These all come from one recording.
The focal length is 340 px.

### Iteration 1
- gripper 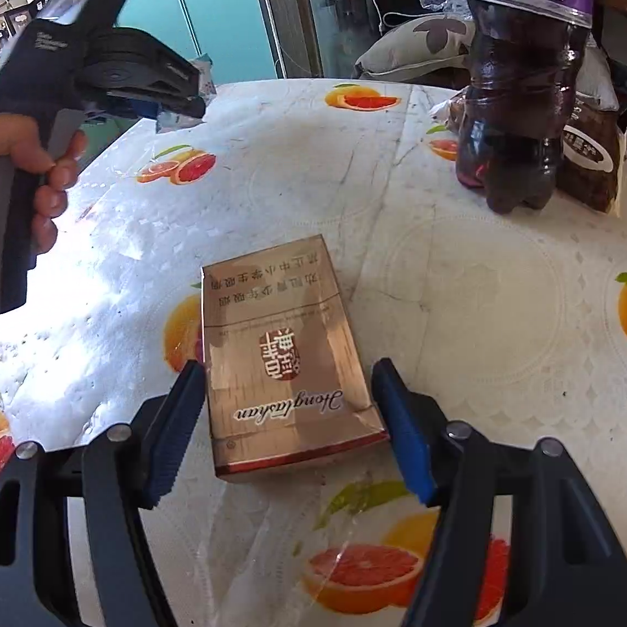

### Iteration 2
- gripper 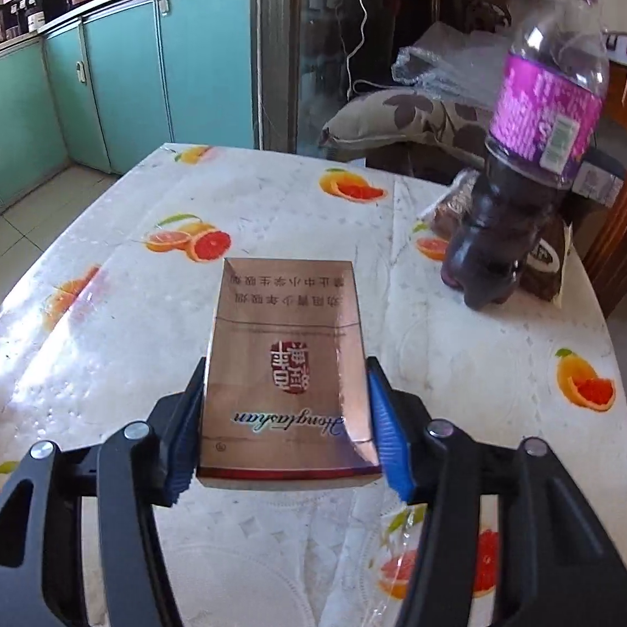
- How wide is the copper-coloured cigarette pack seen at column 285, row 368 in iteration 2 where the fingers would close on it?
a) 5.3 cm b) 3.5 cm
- a
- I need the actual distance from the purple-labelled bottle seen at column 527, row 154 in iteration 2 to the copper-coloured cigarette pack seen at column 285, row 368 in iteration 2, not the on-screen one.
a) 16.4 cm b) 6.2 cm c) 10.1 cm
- a
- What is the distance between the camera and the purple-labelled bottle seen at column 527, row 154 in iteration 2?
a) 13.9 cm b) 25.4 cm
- a
